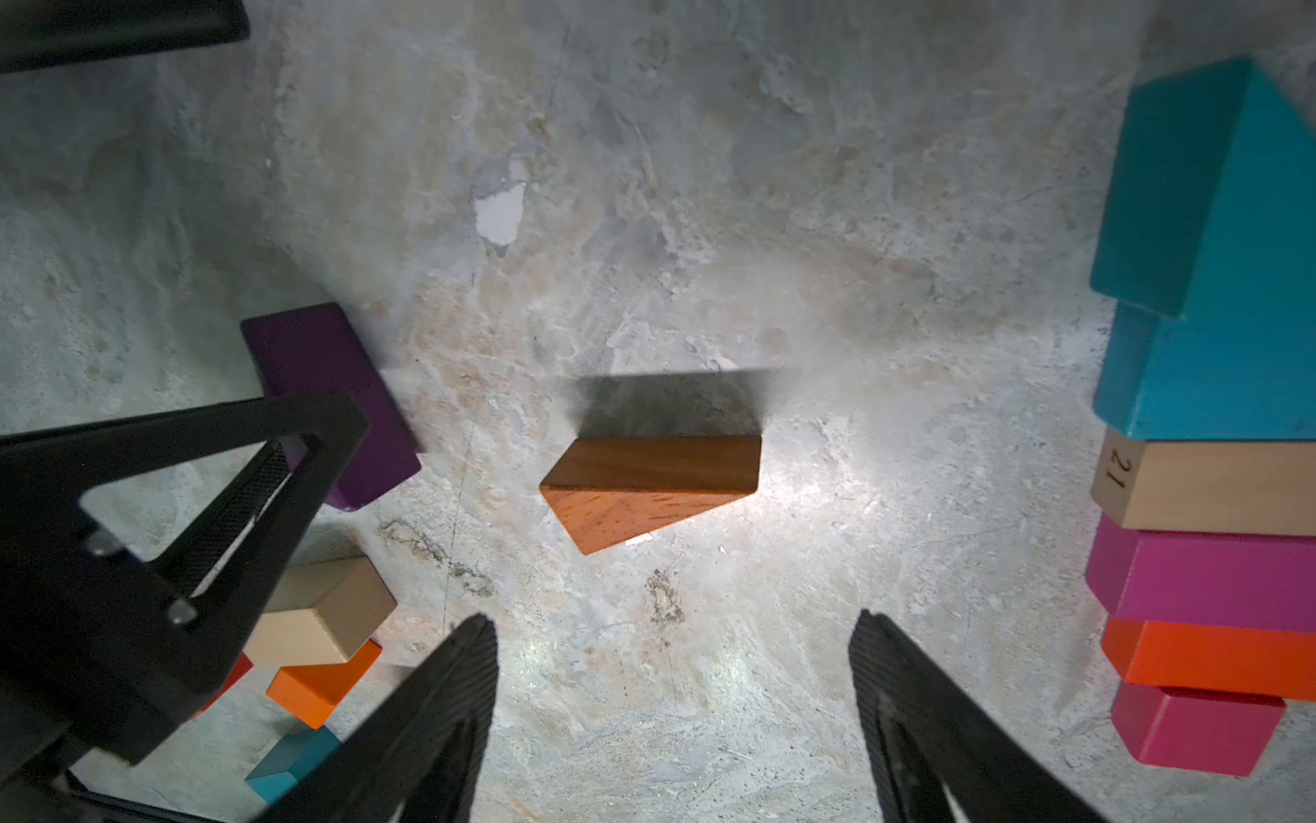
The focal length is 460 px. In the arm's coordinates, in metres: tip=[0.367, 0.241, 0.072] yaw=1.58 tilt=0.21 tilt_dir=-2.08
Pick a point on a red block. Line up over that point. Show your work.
Red block: at (1195, 730)
Going straight down, the gripper lands at: (707, 496)
Gap right in the picture ≈ 0.147 m
Gap up in the picture ≈ -0.049 m
Picture right, in the arm's axes = (cos(yaw), sin(yaw)) = (cos(1.58), sin(1.58)) = (-0.009, 1.000)
Picture up, in the arm's axes = (-sin(yaw), cos(yaw)) = (-1.000, -0.009)
Move = gap right * picture right + gap up * picture up = 0.147 * (-0.009, 1.000) + (-0.049) * (-1.000, -0.009) = (0.048, 0.147) m
New position = tip + move = (0.367, 0.241) + (0.048, 0.147) = (0.415, 0.388) m
Distance to move = sqrt(0.048^2 + 0.147^2) = 0.155 m
Lined up to begin with (within 0.02 m)? 0.155 >= 0.02, so no
